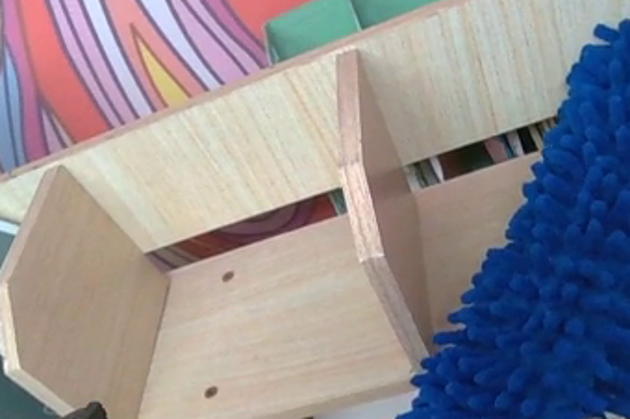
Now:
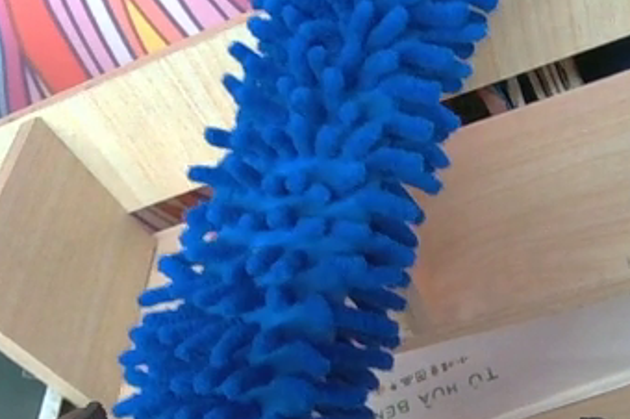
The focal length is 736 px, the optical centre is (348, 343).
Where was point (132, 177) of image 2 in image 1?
[149, 220]
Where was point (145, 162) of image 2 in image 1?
[161, 206]
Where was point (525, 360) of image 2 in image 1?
hidden
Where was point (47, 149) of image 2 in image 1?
[69, 195]
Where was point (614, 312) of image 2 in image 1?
hidden
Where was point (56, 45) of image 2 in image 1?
[72, 86]
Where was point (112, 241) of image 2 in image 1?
[128, 281]
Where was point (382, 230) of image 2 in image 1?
moved
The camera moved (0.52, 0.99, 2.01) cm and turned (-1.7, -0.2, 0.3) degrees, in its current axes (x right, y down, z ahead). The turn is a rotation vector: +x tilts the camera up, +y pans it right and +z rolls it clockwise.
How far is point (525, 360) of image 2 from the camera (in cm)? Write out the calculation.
Same point in image 1: hidden, so can't triangulate
Estimated depth ≈ 45.4 cm
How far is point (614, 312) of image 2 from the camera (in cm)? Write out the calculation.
Same point in image 1: hidden, so can't triangulate
Estimated depth ≈ 44.6 cm
